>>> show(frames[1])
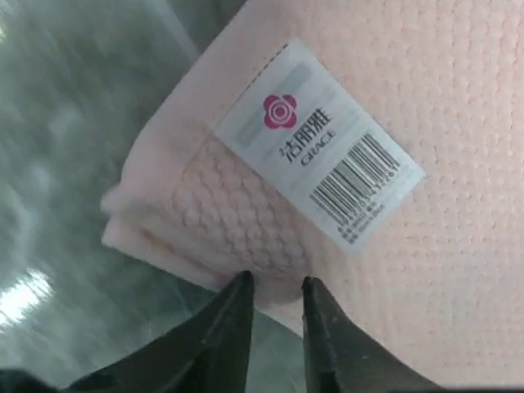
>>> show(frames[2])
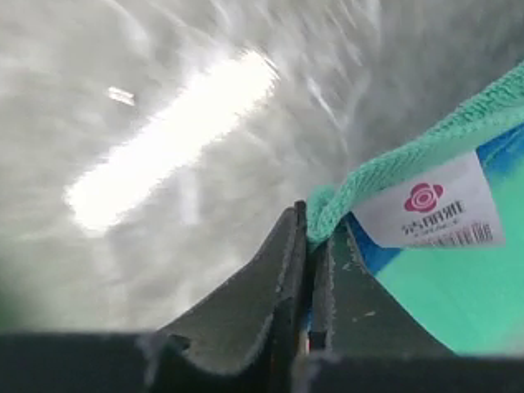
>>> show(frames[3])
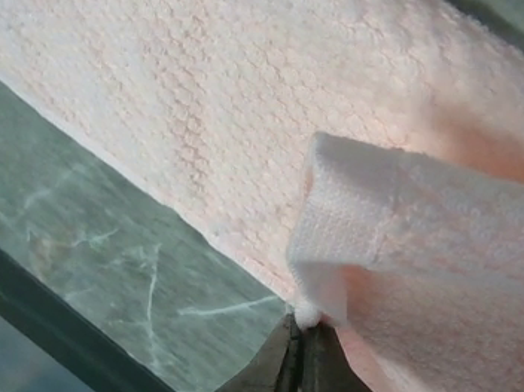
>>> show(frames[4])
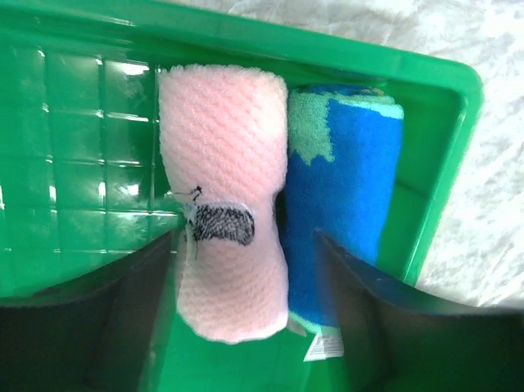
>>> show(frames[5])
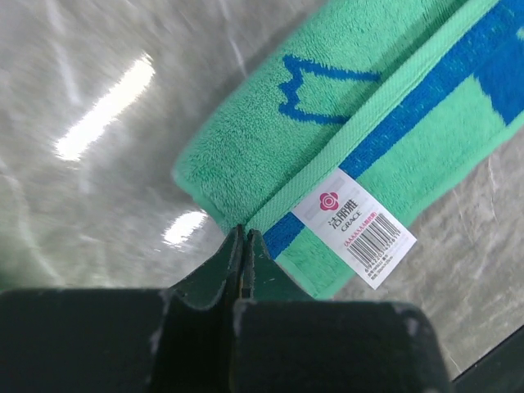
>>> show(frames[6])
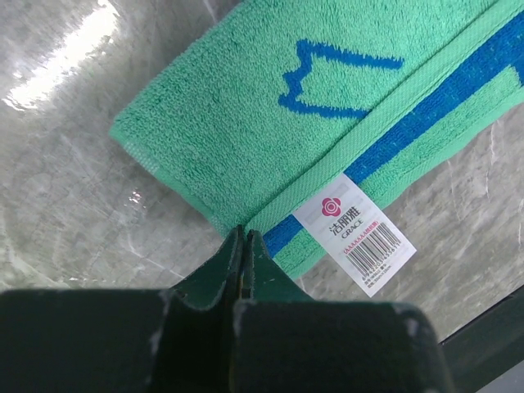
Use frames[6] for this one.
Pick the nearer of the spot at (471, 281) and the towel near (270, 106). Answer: The towel near (270, 106).
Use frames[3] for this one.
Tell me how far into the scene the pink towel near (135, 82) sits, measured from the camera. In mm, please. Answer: 175 millimeters.
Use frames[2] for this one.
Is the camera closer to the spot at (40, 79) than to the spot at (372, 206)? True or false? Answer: False.
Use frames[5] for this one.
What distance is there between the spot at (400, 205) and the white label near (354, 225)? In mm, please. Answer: 55 millimeters.
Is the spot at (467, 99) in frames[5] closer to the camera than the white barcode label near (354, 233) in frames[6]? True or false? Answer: False.
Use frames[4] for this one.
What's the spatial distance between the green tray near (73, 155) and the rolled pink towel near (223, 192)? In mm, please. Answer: 93 millimeters.
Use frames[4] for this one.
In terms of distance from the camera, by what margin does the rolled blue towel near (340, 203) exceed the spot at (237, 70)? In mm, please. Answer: 27 millimeters.
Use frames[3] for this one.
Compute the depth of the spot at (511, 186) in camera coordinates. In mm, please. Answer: 106 millimeters.
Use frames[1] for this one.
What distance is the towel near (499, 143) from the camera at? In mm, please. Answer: 150 millimeters.
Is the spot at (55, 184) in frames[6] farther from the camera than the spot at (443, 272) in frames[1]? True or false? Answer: False.
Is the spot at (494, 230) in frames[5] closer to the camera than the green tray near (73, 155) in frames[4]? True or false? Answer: False.
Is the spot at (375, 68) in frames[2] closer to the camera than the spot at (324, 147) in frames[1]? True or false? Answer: False.
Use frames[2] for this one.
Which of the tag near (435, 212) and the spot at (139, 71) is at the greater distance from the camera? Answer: The spot at (139, 71).
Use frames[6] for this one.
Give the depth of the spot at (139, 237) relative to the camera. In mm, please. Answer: 153 millimeters.
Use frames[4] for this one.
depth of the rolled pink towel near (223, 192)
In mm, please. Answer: 141 millimeters.
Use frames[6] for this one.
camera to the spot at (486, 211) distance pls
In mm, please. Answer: 212 millimeters.
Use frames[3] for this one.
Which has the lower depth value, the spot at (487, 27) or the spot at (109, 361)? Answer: The spot at (487, 27).
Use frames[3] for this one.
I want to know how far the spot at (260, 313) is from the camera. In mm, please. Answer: 232 millimeters.
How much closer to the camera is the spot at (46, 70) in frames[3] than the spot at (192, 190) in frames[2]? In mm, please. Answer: 112 millimeters.
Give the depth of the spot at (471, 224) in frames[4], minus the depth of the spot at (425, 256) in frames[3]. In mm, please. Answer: 144 millimeters.
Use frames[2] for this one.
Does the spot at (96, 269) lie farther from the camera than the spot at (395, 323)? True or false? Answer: True.
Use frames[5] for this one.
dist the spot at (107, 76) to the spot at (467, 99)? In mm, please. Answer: 196 millimeters.
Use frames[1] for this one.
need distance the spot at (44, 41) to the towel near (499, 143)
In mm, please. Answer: 122 millimeters.
